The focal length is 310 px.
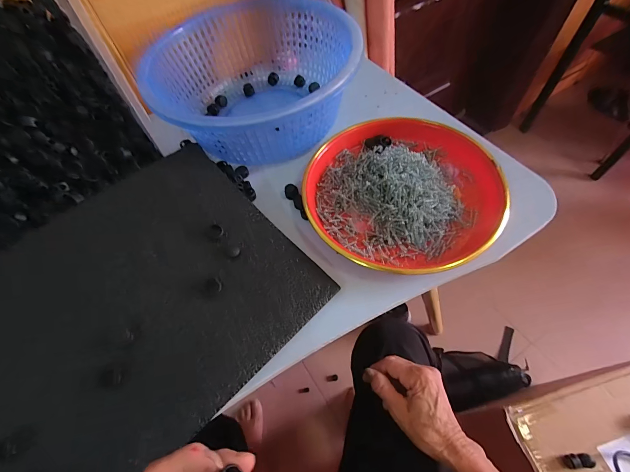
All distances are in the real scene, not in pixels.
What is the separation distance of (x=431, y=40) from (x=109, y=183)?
1142mm

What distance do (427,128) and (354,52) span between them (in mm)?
128

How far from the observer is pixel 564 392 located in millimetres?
464

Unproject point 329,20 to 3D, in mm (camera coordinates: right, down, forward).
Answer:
(21, -300, 428)

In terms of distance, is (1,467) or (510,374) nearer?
(1,467)

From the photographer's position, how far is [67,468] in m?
0.24

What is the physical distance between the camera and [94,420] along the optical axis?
9.98 inches

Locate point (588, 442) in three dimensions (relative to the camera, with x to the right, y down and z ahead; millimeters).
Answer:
(386, 292, 434)

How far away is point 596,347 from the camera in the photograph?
3.040ft

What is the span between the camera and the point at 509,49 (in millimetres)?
1227

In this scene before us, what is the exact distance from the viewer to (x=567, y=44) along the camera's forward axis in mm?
1119

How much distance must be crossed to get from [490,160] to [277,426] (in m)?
0.89

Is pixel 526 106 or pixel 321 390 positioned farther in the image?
pixel 526 106

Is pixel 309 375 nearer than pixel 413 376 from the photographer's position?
No

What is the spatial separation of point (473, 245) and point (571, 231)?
1.12 m

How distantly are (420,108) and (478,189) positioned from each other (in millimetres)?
166

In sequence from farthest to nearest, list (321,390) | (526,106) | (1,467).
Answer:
1. (526,106)
2. (321,390)
3. (1,467)

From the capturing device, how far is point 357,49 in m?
0.36

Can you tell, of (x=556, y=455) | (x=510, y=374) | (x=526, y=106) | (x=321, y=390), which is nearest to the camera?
(x=556, y=455)

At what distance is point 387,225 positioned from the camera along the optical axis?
13.14 inches

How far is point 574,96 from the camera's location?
161.3 centimetres

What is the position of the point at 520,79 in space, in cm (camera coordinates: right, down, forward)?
(86.4, -65.7, 129.4)

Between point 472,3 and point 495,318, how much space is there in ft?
3.50
